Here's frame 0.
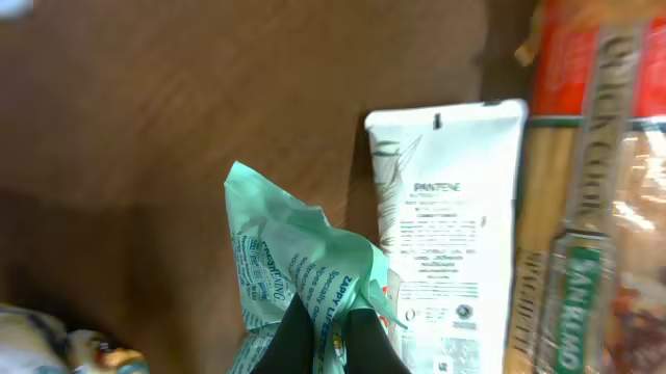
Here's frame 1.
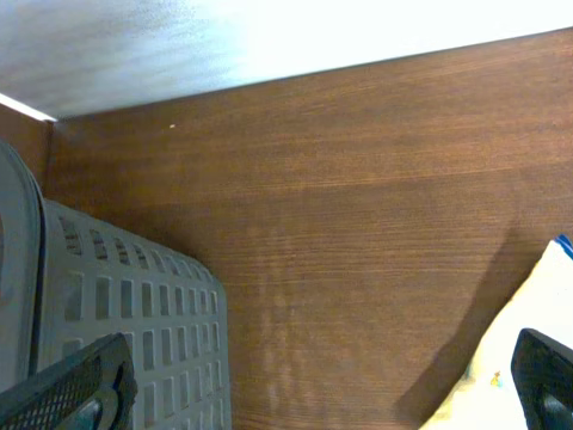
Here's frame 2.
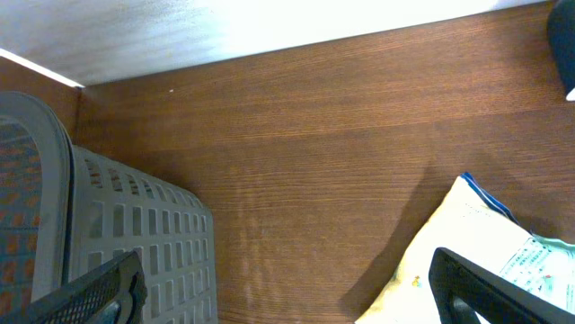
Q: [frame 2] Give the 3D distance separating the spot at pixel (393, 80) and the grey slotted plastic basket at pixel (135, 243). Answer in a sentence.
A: The 3D distance between the spot at pixel (393, 80) and the grey slotted plastic basket at pixel (135, 243) comes to 0.386 m.
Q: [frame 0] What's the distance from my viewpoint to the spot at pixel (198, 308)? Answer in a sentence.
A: The range from the camera to the spot at pixel (198, 308) is 0.216 m.
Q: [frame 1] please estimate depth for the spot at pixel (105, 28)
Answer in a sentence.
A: The spot at pixel (105, 28) lies at roughly 0.428 m from the camera.
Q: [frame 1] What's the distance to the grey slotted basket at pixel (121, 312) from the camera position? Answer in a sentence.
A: The grey slotted basket at pixel (121, 312) appears at a camera distance of 0.294 m.
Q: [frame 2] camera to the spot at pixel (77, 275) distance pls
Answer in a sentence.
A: The distance from the camera to the spot at pixel (77, 275) is 0.199 m.
